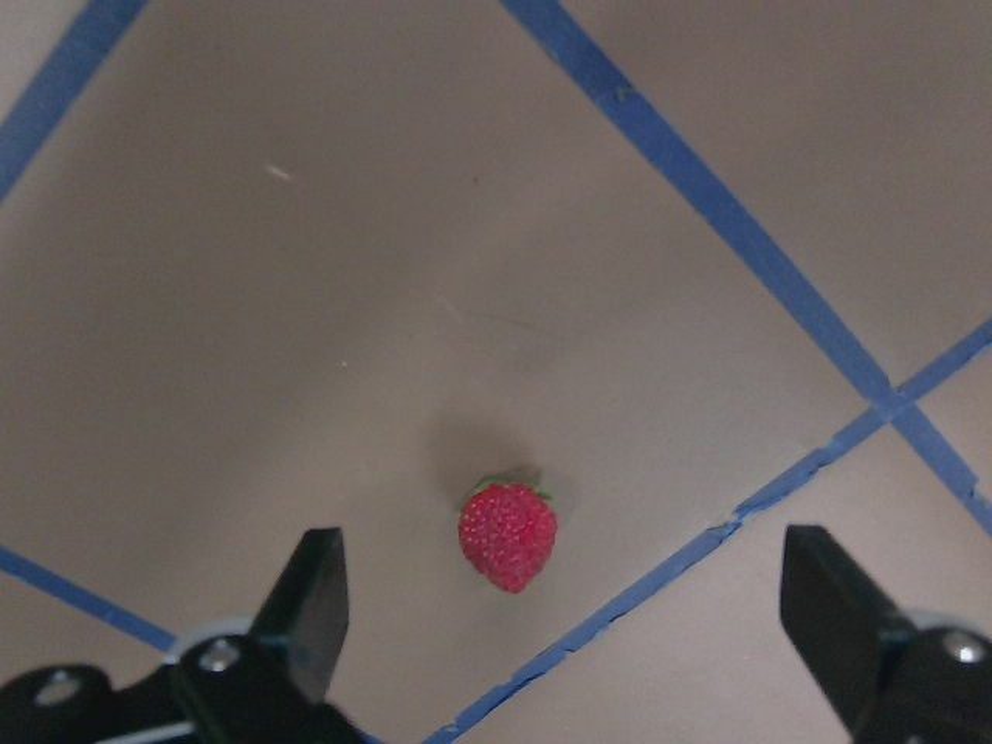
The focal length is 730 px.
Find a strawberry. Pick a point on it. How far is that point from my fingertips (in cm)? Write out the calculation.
Where the fingertips would meet: pixel (560, 545), depth ≈ 15.9 cm
Strawberry: pixel (507, 526), depth ≈ 21.8 cm
Ahead = object depth - fingertip depth = 21.8 - 15.9 = 5.9 cm
Right of the fingertips ≈ -1.2 cm
Down from the fingertips ≈ 0.8 cm
Total distance = √(ahead² + right² + down²) = √(5.9² + (-1.2)² + 0.8²) = 6.1 cm
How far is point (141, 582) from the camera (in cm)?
24.7
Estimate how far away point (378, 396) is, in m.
0.219
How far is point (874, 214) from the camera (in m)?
0.204
